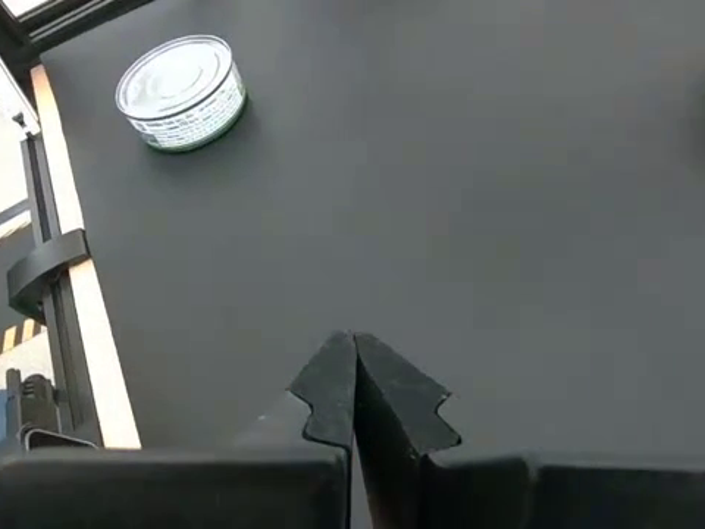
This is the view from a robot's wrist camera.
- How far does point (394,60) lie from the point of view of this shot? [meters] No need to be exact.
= 0.33
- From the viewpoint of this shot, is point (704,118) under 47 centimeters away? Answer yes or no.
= yes
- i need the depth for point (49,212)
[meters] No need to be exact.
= 0.32
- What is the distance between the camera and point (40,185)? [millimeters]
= 337
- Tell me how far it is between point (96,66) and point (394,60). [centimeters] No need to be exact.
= 26
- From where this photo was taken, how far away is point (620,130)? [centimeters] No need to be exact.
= 26
